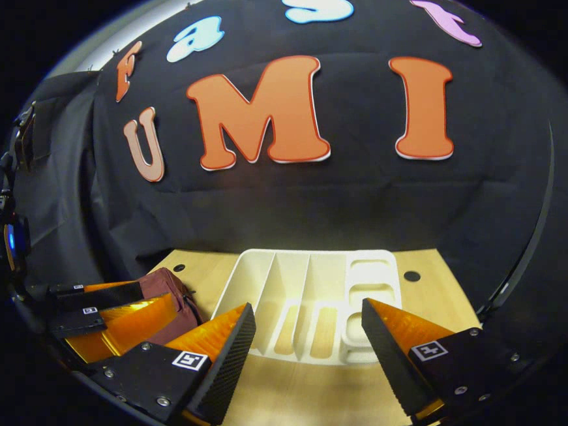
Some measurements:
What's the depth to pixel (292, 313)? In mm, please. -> It's about 482 mm away.
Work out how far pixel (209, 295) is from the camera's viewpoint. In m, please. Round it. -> Looks like 0.59 m.
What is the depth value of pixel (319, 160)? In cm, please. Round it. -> I'd estimate 48 cm.
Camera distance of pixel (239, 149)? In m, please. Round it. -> Around 0.51 m.
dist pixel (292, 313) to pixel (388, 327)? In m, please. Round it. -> Straight line: 0.45 m.
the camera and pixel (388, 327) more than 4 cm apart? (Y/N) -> Y
